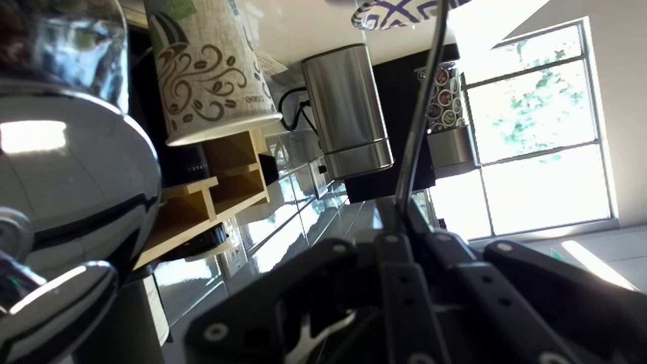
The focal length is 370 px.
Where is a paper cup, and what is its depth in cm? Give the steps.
Location: (216, 99)
Edges: (157, 73), (255, 58)
Size in pixels = √((255 - 157)² + (73 - 58)²) = 99 px
True size ≈ 6.8 cm
Depth = focal length · true size / size in pixels = 370 · 6.8 / 99 = 25.4 cm
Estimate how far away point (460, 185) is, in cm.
410.6
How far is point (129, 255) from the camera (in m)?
0.163
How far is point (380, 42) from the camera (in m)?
0.650
